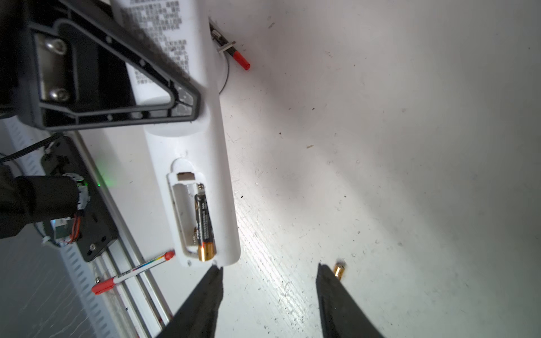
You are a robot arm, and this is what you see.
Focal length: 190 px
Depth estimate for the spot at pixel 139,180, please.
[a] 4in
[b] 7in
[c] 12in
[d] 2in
[c]
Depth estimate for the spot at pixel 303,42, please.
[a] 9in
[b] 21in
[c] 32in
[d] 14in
[a]
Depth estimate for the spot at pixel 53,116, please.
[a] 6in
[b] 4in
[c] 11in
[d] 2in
[b]
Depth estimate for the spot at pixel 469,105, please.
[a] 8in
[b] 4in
[a]
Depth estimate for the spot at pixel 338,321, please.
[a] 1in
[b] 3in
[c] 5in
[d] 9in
[b]
